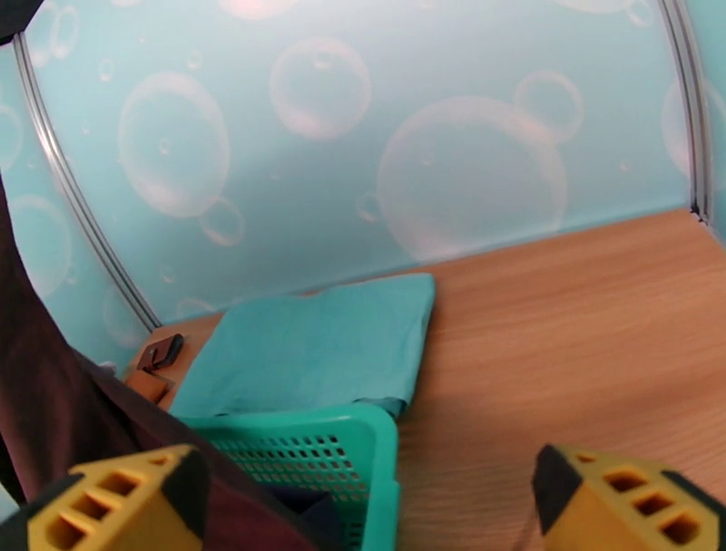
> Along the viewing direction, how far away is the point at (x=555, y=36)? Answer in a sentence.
The point at (x=555, y=36) appears at a camera distance of 14.5 inches.
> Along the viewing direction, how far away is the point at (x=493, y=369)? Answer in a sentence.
The point at (x=493, y=369) appears at a camera distance of 13.9 inches.
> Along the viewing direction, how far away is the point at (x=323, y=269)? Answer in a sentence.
The point at (x=323, y=269) appears at a camera distance of 26.0 inches.
